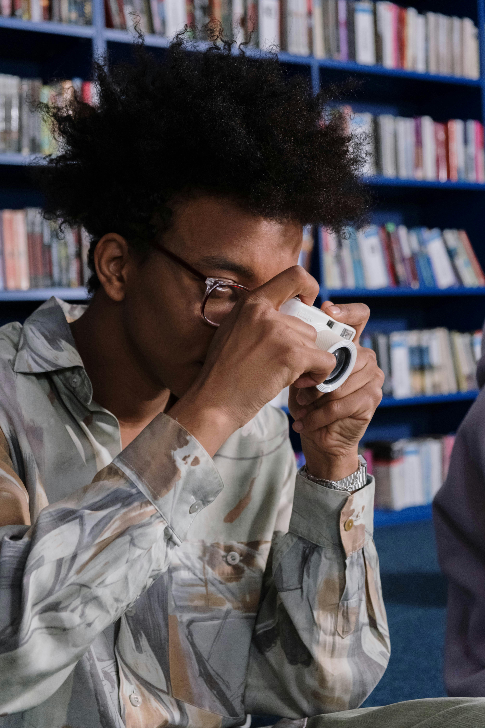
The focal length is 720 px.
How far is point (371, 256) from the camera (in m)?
3.297
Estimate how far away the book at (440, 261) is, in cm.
348.2
